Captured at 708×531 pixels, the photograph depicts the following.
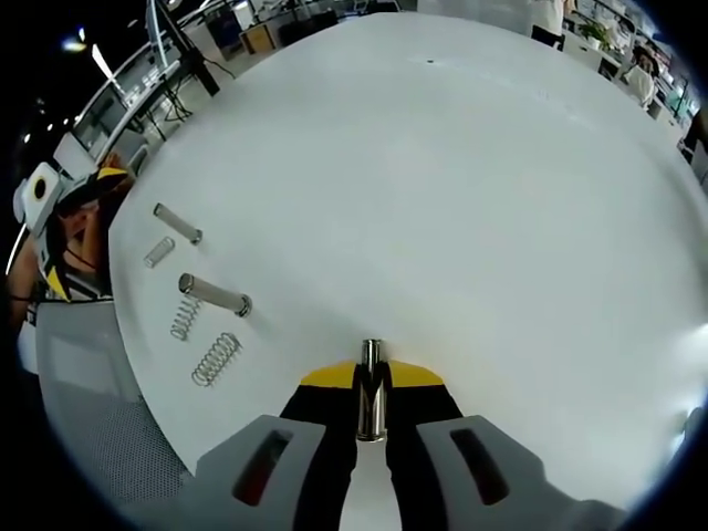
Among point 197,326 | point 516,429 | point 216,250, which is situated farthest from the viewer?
point 216,250

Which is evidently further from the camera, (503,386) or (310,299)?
(310,299)

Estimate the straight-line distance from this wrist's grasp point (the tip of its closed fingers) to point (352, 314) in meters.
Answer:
0.035

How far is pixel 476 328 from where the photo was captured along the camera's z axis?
0.399 feet

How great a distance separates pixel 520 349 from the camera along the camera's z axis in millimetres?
111

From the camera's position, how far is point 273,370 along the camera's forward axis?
0.133 meters

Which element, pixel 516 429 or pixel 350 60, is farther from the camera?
pixel 350 60

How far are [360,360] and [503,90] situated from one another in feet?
1.143

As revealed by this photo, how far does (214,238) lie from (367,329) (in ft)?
0.530

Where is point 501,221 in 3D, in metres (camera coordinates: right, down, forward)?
(0.096, -0.028, 0.142)

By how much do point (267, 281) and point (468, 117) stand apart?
0.238 metres

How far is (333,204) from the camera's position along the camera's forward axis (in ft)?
0.561

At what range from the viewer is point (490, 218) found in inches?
5.69

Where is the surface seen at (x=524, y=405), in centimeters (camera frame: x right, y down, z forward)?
(9.7, 8.6, 9.6)

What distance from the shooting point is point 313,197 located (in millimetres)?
177

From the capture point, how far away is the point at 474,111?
191 mm

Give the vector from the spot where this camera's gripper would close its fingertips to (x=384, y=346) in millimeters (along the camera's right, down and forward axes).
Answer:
(8, -14, 2)

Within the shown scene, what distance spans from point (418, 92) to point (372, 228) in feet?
0.636

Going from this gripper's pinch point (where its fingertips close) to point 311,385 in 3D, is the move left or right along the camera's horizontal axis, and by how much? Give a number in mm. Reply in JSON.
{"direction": "left", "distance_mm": 25}

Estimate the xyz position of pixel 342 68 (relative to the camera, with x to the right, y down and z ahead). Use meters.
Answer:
(-0.034, -0.311, 0.280)

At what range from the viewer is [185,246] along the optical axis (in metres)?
0.191

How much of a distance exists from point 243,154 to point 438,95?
0.234 metres

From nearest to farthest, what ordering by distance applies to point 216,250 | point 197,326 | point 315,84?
point 197,326, point 216,250, point 315,84

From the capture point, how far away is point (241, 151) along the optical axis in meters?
0.230

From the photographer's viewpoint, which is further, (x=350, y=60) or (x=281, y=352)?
(x=350, y=60)

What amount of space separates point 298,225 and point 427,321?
0.113 meters

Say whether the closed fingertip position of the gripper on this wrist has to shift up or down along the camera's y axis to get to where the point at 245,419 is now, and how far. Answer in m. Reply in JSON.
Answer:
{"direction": "down", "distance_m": 0.048}
